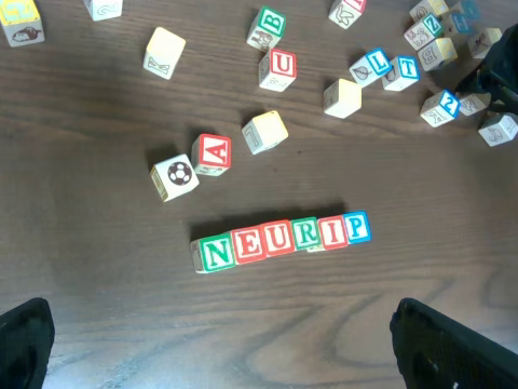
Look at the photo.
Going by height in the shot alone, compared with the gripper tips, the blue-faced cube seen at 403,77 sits higher.
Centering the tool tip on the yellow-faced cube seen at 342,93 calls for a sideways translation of 135 millimeters right.
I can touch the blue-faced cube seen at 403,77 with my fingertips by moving 223 millimeters right, 14 millimeters up and 374 millimeters forward.
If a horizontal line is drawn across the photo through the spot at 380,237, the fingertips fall below it.
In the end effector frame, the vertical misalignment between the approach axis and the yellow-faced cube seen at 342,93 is 3 millimeters up.
